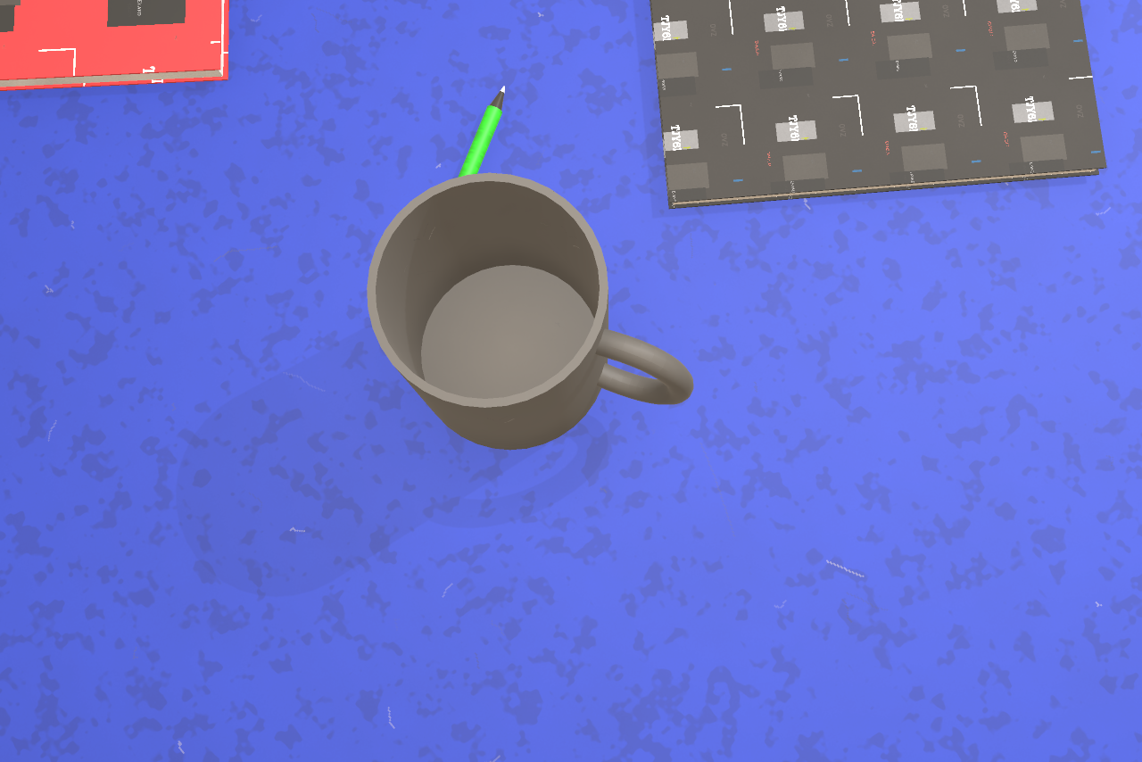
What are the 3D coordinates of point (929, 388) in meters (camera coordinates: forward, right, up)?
(0.533, 0.152, -0.003)

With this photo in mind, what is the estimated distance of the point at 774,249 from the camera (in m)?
0.546

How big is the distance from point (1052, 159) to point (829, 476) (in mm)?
168

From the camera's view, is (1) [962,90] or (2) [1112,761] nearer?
(2) [1112,761]

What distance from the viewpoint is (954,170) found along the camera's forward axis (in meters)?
0.540

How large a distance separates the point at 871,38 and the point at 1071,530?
22.8cm

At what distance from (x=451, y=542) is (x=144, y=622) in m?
0.133

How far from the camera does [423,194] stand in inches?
17.24

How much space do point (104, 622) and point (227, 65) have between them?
250 millimetres

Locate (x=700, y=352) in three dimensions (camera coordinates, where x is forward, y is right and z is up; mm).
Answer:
(538, 56, 12)

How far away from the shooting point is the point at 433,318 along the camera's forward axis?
54.0 cm

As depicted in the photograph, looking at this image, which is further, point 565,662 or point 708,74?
point 708,74

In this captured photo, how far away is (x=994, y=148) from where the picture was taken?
54.1 cm

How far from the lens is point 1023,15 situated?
55.2 centimetres

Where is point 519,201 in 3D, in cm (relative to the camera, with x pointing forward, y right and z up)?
(45.5, -1.9, 6.5)

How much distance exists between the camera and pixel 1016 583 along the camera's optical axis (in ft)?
1.696

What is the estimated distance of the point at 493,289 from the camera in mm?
542

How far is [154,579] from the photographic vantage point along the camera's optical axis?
1.730ft

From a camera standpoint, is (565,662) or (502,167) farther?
(502,167)

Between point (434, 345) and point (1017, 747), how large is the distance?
0.951 feet

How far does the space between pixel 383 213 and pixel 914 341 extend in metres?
0.237
